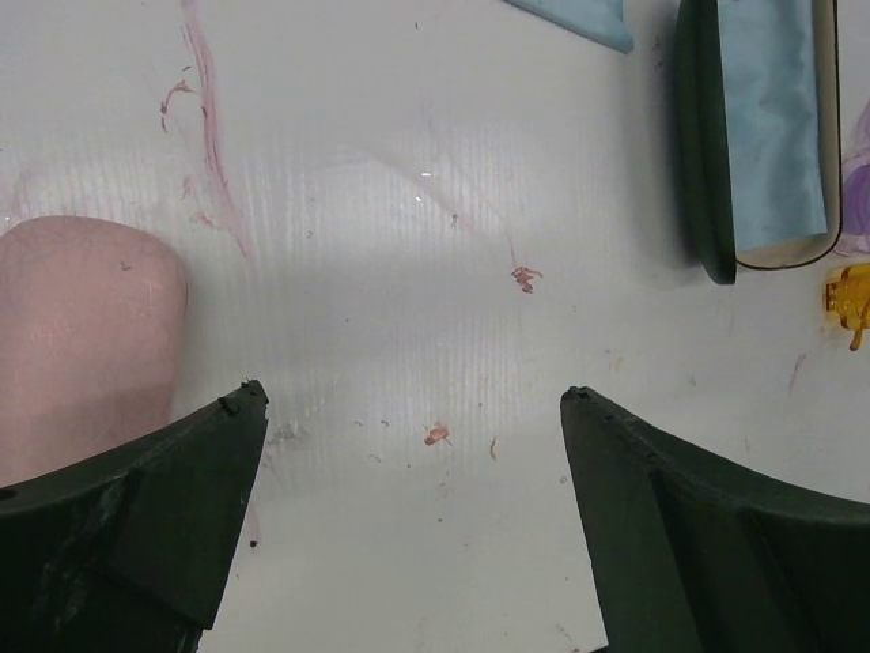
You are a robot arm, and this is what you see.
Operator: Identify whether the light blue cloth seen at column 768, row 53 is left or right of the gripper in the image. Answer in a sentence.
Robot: From the hand's current position, the light blue cloth seen at column 768, row 53 is to the right.
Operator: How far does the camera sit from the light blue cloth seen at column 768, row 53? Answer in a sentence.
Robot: From the lens, the light blue cloth seen at column 768, row 53 is about 29.4 centimeters away.
